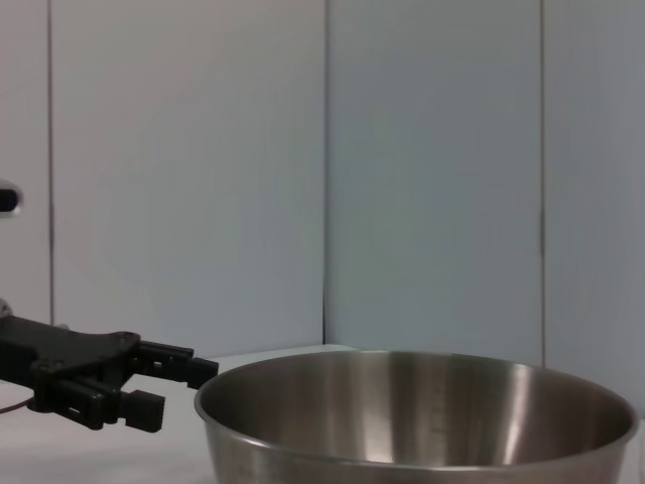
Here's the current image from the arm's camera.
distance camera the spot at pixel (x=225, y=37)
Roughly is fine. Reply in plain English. The distance from the camera to the spot at pixel (x=225, y=37) is 80 centimeters.
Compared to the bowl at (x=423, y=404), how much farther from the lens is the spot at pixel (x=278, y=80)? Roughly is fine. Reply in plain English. With the bowl at (x=423, y=404) set to zero depth, the spot at pixel (x=278, y=80) sits at 43 centimeters.
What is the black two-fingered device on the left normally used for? It is a robot gripper, used for grasping and moving objects.
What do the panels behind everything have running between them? Dark vertical seams
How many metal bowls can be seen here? Just one
